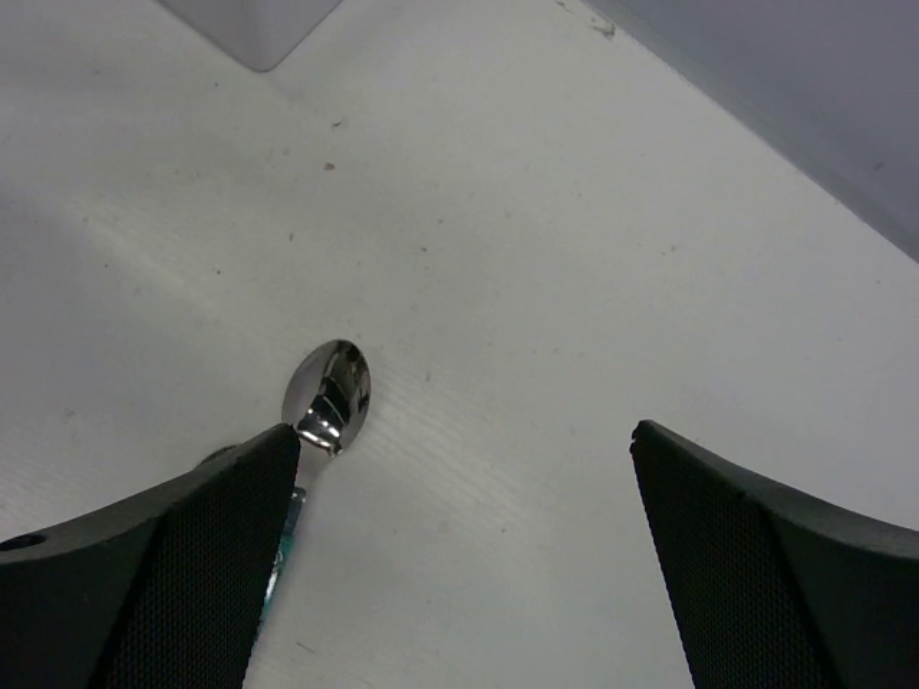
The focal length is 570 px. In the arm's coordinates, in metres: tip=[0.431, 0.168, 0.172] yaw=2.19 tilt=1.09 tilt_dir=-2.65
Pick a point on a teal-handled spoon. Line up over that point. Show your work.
Teal-handled spoon: at (329, 394)
Where the gripper would land: (397, 443)
Error right in the picture ≈ -0.036 m
Error up in the picture ≈ 0.022 m
Picture right, in the arm's axes = (cos(yaw), sin(yaw)) = (cos(2.19), sin(2.19)) = (-0.580, 0.814)
Picture up, in the arm's axes = (-sin(yaw), cos(yaw)) = (-0.814, -0.580)
Move = error right · picture right + error up · picture up = -0.036 · (-0.580, 0.814) + 0.022 · (-0.814, -0.580) = (0.003, -0.042) m
New position = tip + move = (0.431, 0.168) + (0.003, -0.042) = (0.434, 0.126) m
Length of the move = √(0.003² + (-0.042)²) = 0.042 m
Lined up to begin with (within 0.02 m)? 0.042 ≥ 0.02, so no
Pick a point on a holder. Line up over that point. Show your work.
Holder: at (250, 27)
Where the gripper would land: (397, 443)
Error right in the picture ≈ -0.086 m
Error up in the picture ≈ 0.206 m
Picture right, in the arm's axes = (cos(yaw), sin(yaw)) = (cos(2.19), sin(2.19)) = (-0.580, 0.814)
Picture up, in the arm's axes = (-sin(yaw), cos(yaw)) = (-0.814, -0.580)
Move = error right · picture right + error up · picture up = -0.086 · (-0.580, 0.814) + 0.206 · (-0.814, -0.580) = (-0.118, -0.189) m
New position = tip + move = (0.431, 0.168) + (-0.118, -0.189) = (0.313, -0.021) m
Length of the move = √((-0.118)² + (-0.189)²) = 0.223 m
Lined up to begin with (within 0.02 m)? 0.223 ≥ 0.02, so no
